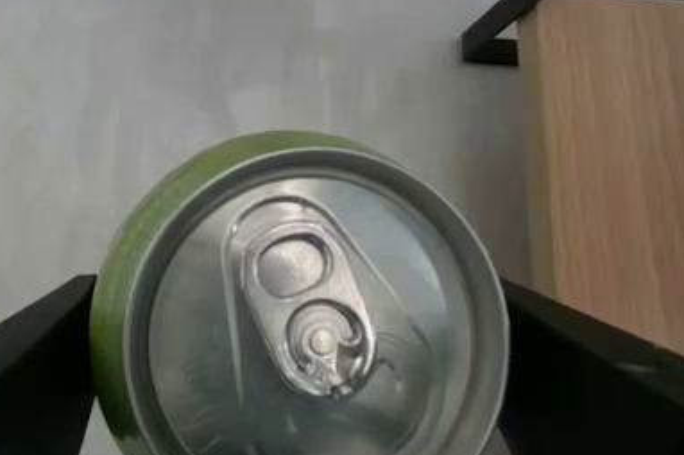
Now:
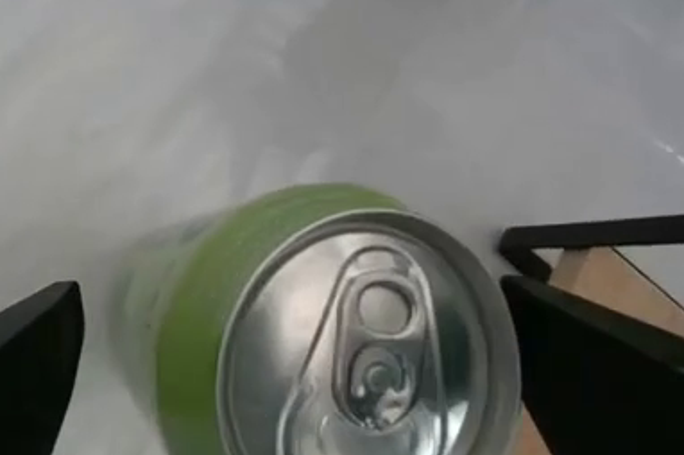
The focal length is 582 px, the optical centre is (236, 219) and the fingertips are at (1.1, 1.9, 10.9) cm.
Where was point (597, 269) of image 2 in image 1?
[555, 16]
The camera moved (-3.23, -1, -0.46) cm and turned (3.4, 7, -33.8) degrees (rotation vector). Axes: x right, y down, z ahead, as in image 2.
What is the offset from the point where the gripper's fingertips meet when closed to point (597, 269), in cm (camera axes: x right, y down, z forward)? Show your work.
In image 1: (555, 16)
Lens distortion: small
Corrected for the turn = (555, 16) rotated by (-3.4, -7, 33.8) degrees = (513, 239)
Shift in x = 513 - 597 = -84 px
Pixels from centre = 513 - 236 = 277 px
Depth = (focal length * move right - pixels from centre * move ahead) / shift = (582 * (-3.23) - 277 * (-0.46)) / (-84) = (-1879.86 - (-127.42)) / (-84) = -1752.44 / (-84) = 20.9 cm
Right of the camera ~ 13.2 cm
Down from the camera ~ 1.8 cm
From the fingertips = (right, down, depth) - fingertips = (13.2, 1.8, 20.9) - (1.1, 1.9, 10.9) = (12.1, -0.1, 10.0) cm
If I closed now, would that point be between the fingertips? no
